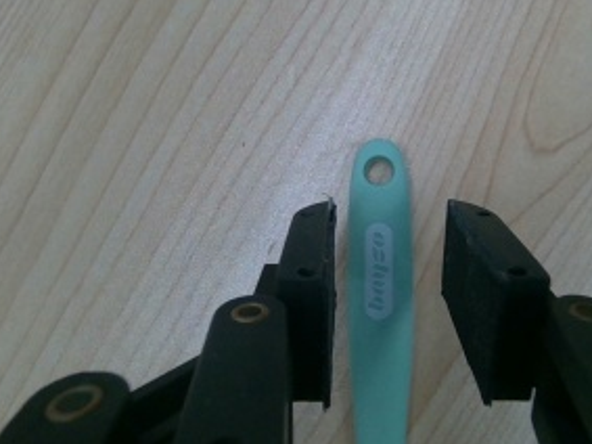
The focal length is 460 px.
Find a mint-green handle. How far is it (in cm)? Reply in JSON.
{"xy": [381, 260], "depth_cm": 12.2}
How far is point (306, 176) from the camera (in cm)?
12.9
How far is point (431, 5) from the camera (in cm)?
12.6
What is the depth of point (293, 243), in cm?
8.5
